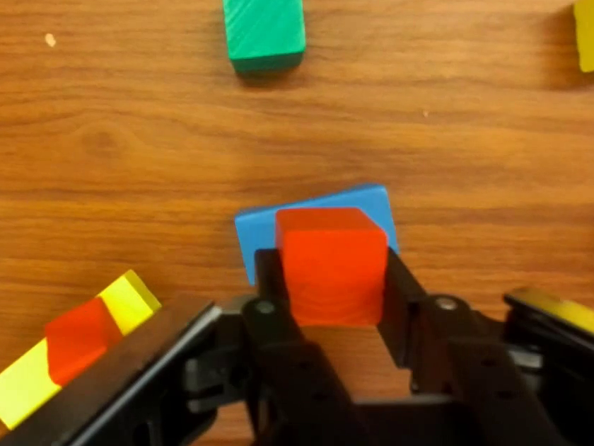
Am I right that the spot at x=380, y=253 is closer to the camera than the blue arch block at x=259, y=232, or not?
Yes
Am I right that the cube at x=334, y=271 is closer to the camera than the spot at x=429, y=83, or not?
Yes
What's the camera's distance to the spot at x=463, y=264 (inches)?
9.0 inches
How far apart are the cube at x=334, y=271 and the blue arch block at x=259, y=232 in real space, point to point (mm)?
53 millimetres
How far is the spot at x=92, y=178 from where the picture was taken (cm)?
22.1 centimetres
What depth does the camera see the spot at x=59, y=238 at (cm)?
22.4 centimetres
